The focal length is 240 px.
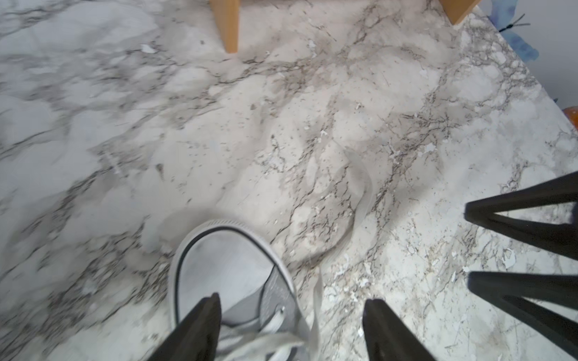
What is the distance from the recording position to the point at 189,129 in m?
0.220

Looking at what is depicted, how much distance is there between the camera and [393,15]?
0.335 meters

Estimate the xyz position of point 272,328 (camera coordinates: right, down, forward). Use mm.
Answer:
(-11, 93, 162)

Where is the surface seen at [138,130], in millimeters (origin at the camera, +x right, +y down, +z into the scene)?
(-132, -42, 208)

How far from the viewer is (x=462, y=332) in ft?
0.800

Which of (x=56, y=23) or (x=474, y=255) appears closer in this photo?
(x=56, y=23)

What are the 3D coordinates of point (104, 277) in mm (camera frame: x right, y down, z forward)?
(-137, 67, 177)

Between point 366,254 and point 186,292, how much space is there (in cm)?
16.5

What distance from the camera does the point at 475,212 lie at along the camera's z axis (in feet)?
0.584

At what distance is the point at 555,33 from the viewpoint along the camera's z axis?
1.295 ft

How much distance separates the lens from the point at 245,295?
0.165 meters

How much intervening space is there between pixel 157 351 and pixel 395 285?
22.9 cm

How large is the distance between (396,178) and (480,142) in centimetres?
15.6

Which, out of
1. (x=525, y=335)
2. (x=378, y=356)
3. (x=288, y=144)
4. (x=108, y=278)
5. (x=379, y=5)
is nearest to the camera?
(x=378, y=356)

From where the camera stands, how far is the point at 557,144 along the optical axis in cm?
36.5

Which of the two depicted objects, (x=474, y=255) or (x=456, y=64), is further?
(x=456, y=64)

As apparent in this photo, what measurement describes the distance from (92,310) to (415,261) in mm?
284

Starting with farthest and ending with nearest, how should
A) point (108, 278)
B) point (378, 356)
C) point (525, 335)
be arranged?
point (525, 335), point (108, 278), point (378, 356)

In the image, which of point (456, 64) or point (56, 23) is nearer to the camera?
point (56, 23)

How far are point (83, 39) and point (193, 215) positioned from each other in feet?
0.601

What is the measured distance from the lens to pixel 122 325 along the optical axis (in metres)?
0.174

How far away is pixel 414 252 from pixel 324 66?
221 mm

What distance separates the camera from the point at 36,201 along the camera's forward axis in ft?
0.582
